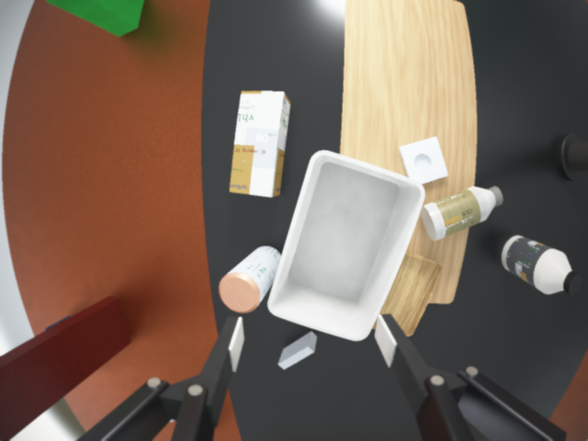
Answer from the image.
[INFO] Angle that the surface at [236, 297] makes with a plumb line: 90 deg
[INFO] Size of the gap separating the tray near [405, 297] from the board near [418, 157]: 0.10 m
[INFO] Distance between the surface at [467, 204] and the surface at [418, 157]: 0.10 m
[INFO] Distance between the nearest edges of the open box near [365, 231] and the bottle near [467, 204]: 0.03 m
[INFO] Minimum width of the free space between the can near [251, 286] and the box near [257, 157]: 0.08 m
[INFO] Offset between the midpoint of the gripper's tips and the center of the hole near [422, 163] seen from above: 0.17 m
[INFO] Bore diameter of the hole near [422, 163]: 0.03 m
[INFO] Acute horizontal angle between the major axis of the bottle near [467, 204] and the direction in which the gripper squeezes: 21 deg
